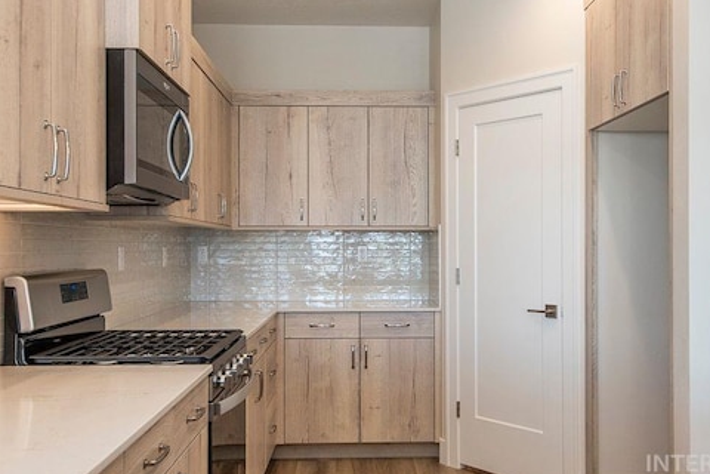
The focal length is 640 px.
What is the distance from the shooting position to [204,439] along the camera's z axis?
2052 millimetres

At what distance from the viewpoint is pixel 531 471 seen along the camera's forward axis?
3.31m

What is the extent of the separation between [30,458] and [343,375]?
2816 mm

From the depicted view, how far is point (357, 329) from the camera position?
3.89m

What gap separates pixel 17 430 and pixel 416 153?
312cm

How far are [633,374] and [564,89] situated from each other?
1.41m

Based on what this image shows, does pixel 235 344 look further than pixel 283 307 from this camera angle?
No

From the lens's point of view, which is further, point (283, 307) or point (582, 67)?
point (283, 307)

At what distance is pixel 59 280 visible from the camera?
230 centimetres

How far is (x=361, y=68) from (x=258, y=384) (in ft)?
7.63

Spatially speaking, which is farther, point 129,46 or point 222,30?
point 222,30

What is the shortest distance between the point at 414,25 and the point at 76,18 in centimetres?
297

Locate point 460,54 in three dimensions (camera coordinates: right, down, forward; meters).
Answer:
(0.61, -1.05, 3.70)

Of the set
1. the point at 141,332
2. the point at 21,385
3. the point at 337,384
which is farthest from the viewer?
the point at 337,384

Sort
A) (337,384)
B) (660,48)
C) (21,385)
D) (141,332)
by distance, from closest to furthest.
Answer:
1. (21,385)
2. (660,48)
3. (141,332)
4. (337,384)

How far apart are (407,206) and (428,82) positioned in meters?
0.94

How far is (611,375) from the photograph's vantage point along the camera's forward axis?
300 cm

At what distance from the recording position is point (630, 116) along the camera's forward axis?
2638 mm

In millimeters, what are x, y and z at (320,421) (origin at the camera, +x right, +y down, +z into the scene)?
(-207, 1107, 3880)

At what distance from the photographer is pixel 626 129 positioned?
116 inches

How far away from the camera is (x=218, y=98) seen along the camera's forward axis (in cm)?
374

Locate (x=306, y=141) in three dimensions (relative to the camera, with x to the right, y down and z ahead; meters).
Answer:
(-0.31, -0.61, 4.14)

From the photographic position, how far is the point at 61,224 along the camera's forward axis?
2478 mm
